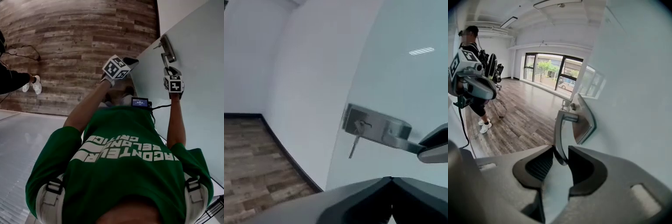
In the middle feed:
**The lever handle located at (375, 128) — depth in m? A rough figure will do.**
Roughly 0.30 meters.

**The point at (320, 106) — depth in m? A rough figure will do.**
Roughly 1.17 meters.

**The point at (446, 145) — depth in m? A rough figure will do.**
Roughly 0.17 meters.

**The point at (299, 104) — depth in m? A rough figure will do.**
Roughly 1.45 meters.

